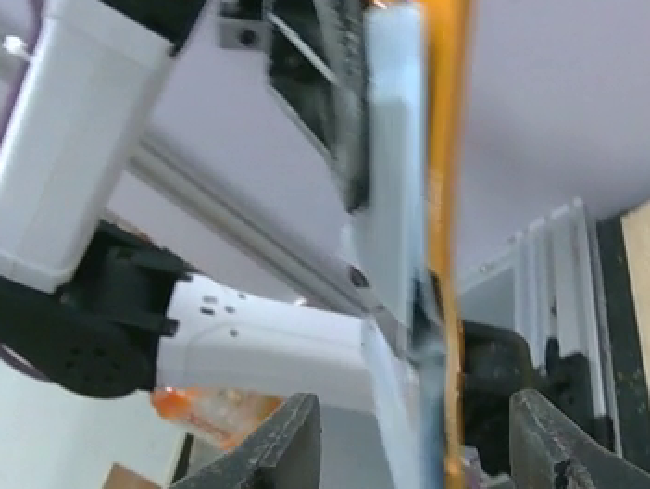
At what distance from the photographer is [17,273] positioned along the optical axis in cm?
42.9

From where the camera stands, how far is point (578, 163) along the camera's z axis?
711 millimetres

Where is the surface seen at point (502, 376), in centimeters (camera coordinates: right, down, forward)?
(12.4, 9.2, 49.0)

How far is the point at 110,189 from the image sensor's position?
0.404 m

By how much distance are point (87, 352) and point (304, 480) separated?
1.158ft

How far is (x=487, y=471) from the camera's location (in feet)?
1.702

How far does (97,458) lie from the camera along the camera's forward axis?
8.934ft

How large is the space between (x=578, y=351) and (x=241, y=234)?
38.8 cm

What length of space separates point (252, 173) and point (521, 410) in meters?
0.687

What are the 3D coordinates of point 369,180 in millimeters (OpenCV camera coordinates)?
(12, -16, 188)

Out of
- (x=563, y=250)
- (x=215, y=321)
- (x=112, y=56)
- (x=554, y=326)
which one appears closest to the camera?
(x=112, y=56)

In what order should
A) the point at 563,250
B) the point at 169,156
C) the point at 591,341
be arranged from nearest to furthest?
the point at 591,341 < the point at 563,250 < the point at 169,156

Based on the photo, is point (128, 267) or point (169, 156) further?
point (169, 156)

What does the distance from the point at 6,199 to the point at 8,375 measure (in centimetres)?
251.5

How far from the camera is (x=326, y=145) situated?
0.730ft

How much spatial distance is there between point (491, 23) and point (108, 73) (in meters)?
0.389

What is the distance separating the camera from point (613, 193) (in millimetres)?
723

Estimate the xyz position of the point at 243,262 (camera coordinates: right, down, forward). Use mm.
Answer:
(-91, 22, 852)

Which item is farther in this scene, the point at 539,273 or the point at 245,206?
the point at 245,206

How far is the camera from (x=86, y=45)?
342 mm

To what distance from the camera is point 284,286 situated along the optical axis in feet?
2.854

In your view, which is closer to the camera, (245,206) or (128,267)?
(128,267)

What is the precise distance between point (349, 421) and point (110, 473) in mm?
2157
